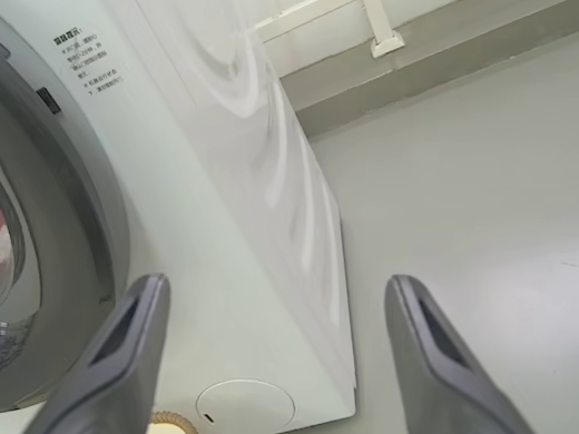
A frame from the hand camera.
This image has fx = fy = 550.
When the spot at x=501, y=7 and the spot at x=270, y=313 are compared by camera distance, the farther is the spot at x=501, y=7.
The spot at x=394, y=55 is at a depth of 132.4 centimeters.
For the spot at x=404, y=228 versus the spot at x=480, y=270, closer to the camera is the spot at x=480, y=270.
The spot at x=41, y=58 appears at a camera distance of 40.0 centimeters.
